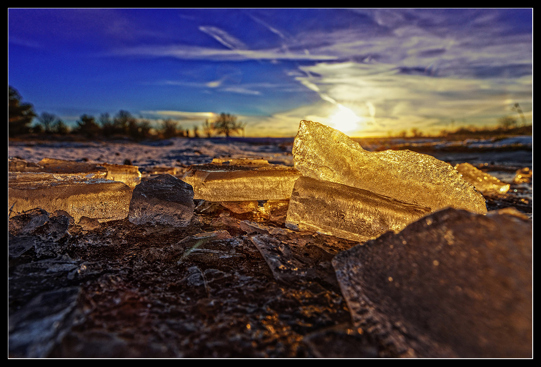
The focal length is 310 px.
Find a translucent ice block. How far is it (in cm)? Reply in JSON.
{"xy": [382, 169], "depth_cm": 49.1}
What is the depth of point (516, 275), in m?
0.257
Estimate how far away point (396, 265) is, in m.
0.313
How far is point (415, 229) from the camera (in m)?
0.310
